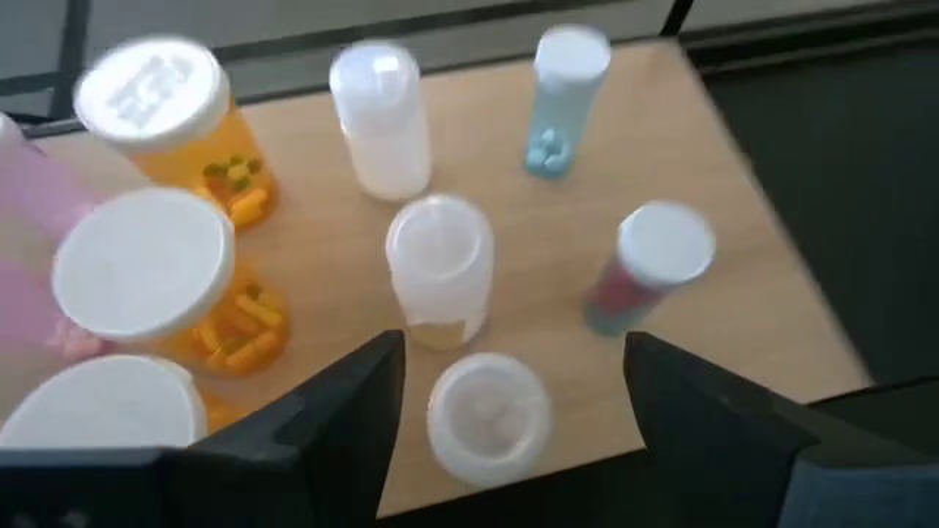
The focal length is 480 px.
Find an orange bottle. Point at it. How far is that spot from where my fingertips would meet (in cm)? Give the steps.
Where the fingertips would meet: at (517, 351), depth ≈ 11.0 cm
Orange bottle: at (154, 103), depth ≈ 15.0 cm
Ahead = object depth − fingertip depth = 15.0 − 11.0 = 4.0 cm
Right of the fingertips ≈ -11.2 cm
Down from the fingertips ≈ -7.2 cm
Distance = √(ahead² + right² + down²) = √(4.0² + (-11.2)² + (-7.2)²) = 13.9 cm
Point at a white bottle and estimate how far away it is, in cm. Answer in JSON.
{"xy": [373, 72], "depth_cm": 16.5}
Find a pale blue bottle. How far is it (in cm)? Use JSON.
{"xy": [572, 57], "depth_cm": 17.0}
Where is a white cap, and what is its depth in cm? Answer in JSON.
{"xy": [144, 255], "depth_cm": 12.8}
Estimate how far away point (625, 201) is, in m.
0.22
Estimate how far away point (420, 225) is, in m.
0.14
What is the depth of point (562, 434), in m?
0.17
